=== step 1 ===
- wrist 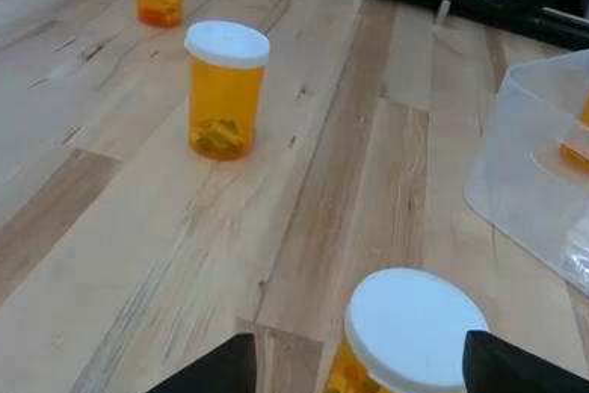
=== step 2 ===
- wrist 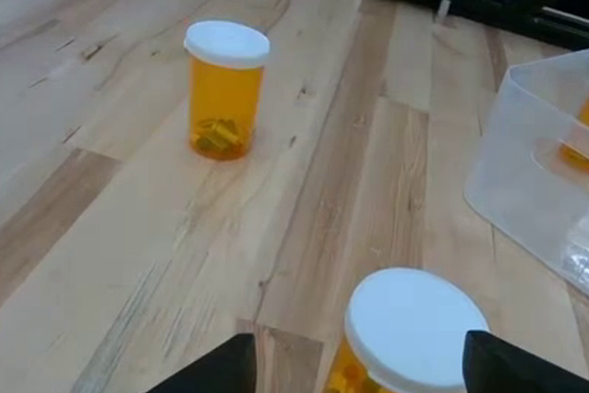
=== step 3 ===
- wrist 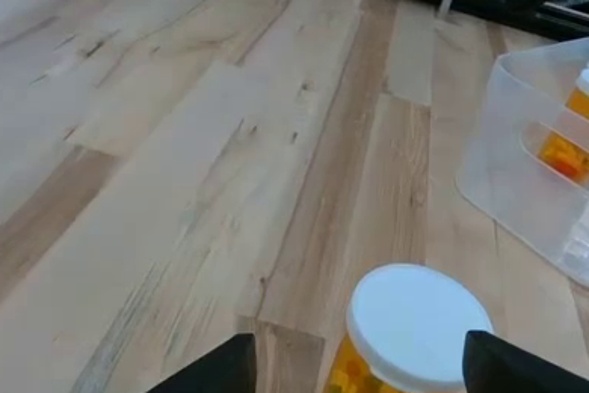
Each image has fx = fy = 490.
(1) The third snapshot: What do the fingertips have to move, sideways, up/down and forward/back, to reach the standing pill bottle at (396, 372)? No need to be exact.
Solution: Right: 0 inches; down: 1 inch; forward: 1 inch.
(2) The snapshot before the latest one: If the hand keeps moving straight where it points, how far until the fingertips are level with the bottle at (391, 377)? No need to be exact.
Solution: About 1 inch.
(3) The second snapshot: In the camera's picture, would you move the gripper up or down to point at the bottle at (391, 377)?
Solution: Down.
